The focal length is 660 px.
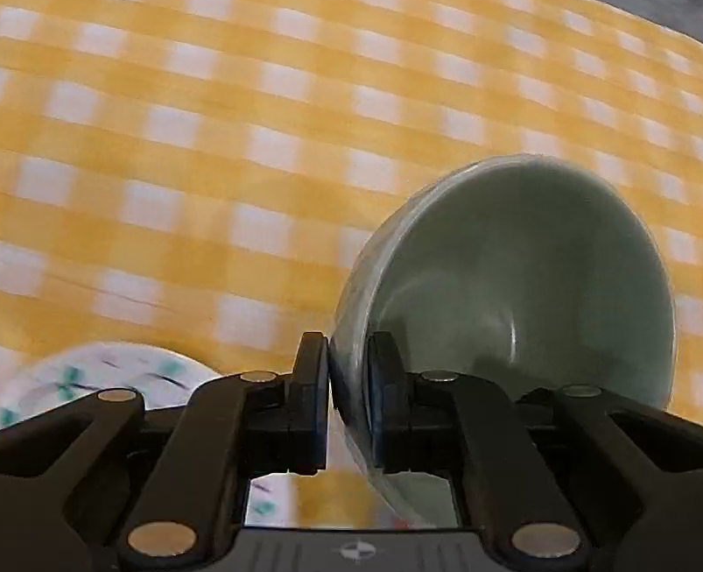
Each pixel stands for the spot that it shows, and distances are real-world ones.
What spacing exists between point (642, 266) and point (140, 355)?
0.689 ft

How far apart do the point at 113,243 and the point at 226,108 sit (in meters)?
0.11

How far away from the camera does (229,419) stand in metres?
0.09

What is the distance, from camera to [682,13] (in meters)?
1.33

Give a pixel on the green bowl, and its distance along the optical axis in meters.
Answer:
[516, 275], 0.175 meters

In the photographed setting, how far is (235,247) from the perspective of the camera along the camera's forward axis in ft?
1.09

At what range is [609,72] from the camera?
1.633ft

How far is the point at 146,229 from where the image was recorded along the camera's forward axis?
323mm

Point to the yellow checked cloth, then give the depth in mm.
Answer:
[144,65], 362 mm

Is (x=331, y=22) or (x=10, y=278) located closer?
(x=10, y=278)

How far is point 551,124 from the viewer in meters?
0.45

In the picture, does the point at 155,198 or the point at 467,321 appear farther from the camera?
the point at 155,198

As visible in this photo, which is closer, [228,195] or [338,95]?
[228,195]

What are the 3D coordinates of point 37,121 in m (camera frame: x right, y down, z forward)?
(-0.175, -0.086, 0.325)

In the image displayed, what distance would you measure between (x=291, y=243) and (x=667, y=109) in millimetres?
367

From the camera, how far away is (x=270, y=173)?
35.8 centimetres

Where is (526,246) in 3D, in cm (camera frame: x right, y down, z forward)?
(4.7, -1.0, 17.0)

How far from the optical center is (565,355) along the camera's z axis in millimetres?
175

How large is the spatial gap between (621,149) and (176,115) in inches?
12.79
